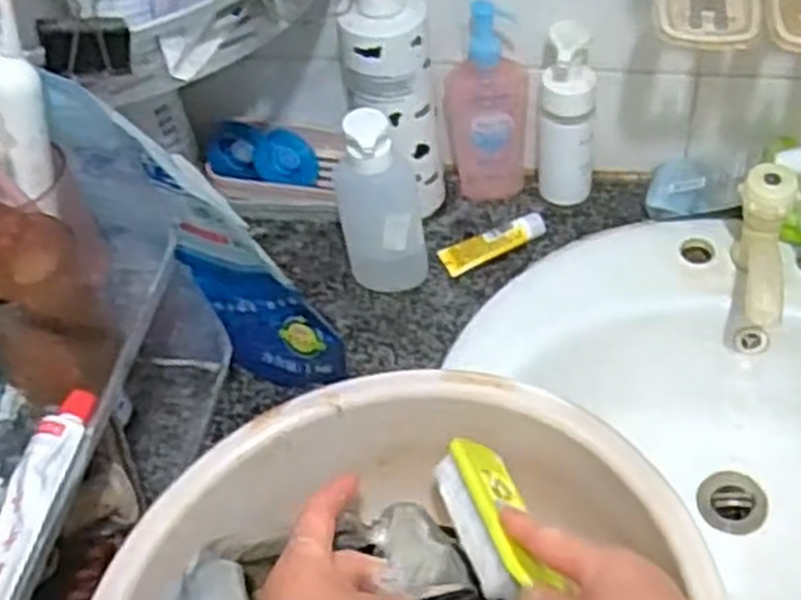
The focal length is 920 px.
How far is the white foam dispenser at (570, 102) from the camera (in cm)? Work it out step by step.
Edges: (569, 19), (562, 207)
Actual span ≈ 15.8 cm
Span in pixels = sqrt((569 - 562)^2 + (207 - 19)^2) = 188 px
Distance from the camera = focal length * actual span / span in pixels = 920 * 15.8 / 188 = 77.3 cm
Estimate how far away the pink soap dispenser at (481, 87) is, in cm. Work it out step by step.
Edges: (490, 1), (478, 201)
Actual span ≈ 16.9 cm
Span in pixels = sqrt((490 - 478)^2 + (201 - 1)^2) = 200 px
Distance from the camera = focal length * actual span / span in pixels = 920 * 16.9 / 200 = 77.7 cm
